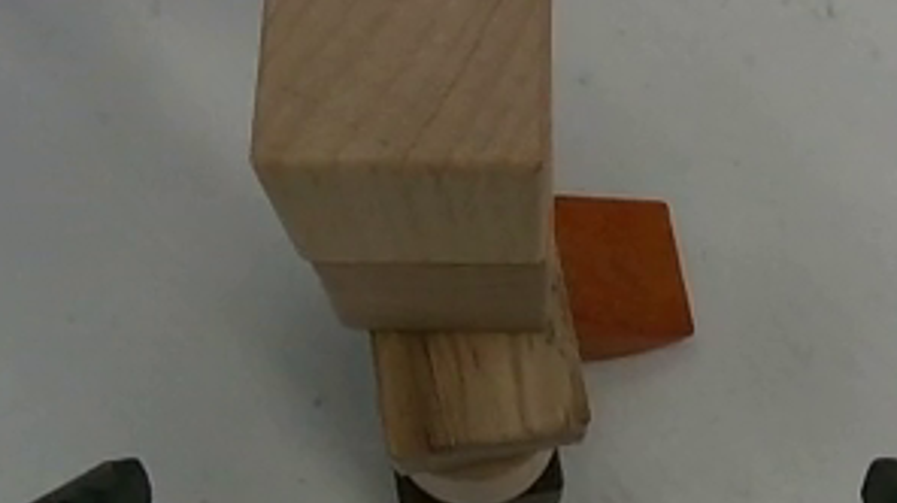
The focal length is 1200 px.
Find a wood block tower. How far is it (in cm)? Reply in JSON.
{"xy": [401, 119], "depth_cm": 11.8}
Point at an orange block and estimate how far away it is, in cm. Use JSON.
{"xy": [616, 240], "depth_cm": 23.9}
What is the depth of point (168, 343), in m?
0.25
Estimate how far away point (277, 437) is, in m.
0.24
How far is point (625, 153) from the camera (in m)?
0.26
